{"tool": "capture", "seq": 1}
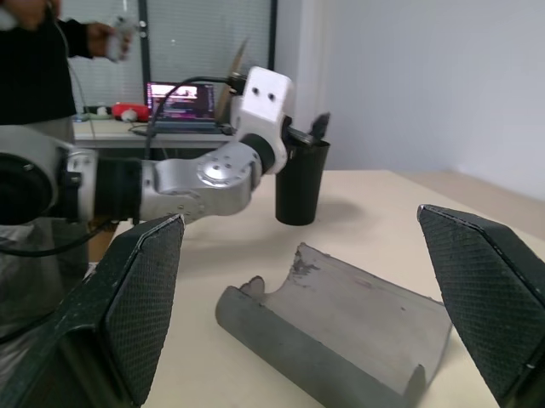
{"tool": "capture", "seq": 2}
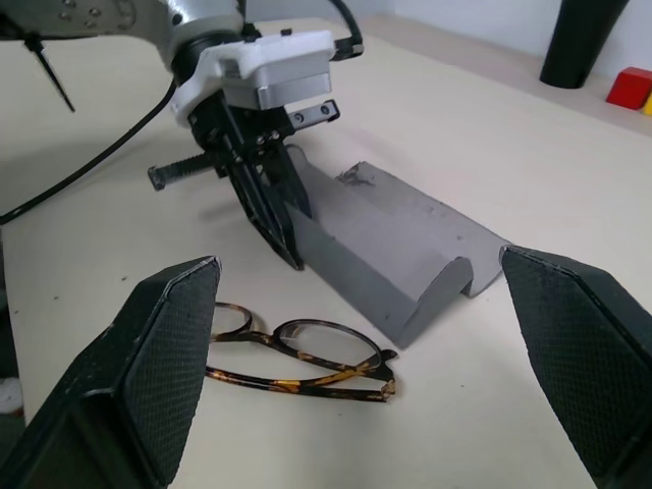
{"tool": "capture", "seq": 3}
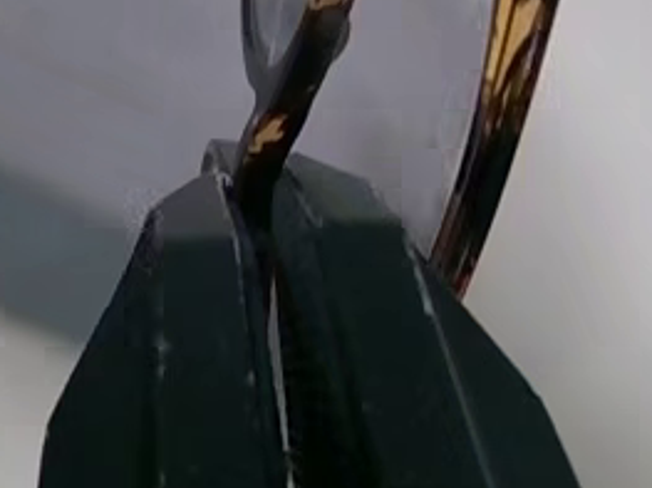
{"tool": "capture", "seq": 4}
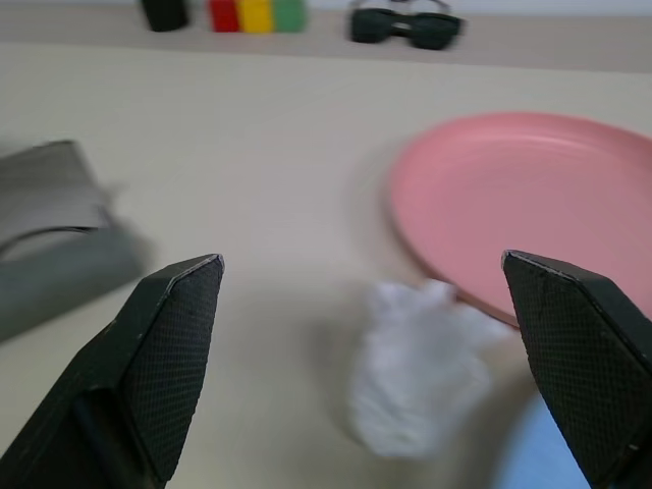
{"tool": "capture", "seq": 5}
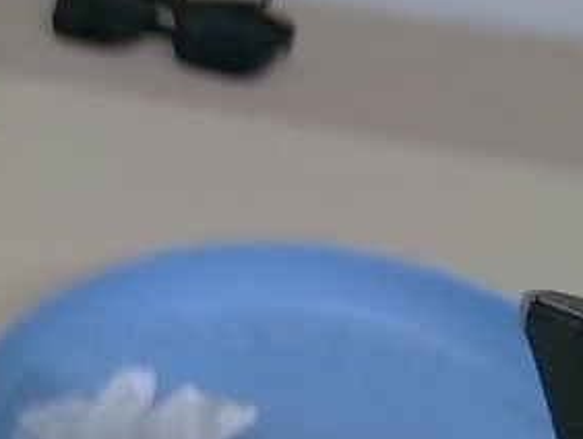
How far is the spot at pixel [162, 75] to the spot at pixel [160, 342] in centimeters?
roughly 26.4 cm
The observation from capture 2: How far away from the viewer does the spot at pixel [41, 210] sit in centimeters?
roughly 28.8 cm
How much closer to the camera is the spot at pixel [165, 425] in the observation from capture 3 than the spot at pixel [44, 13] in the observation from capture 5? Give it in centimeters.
47.9 cm
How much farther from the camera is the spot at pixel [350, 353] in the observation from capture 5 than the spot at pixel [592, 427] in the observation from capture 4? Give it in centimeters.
19.8 cm
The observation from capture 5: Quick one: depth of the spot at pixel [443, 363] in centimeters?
roughly 27.0 cm
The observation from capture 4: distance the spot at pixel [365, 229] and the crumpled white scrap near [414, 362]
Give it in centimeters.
roughly 10.5 cm
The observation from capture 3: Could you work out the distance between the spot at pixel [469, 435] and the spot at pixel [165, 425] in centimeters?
roughly 1.9 cm
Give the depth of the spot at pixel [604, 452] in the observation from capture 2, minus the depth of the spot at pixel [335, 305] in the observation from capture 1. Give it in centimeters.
-24.9 cm
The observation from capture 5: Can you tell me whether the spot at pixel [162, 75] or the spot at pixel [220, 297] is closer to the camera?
the spot at pixel [220, 297]
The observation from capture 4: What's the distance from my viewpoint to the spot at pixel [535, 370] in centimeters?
roughly 8.7 cm
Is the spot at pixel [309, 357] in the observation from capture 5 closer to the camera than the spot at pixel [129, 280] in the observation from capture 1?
no
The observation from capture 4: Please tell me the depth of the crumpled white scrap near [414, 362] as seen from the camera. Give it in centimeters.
roughly 16.3 cm
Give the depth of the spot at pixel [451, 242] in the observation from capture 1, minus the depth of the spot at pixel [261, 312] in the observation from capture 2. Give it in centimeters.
-13.9 cm
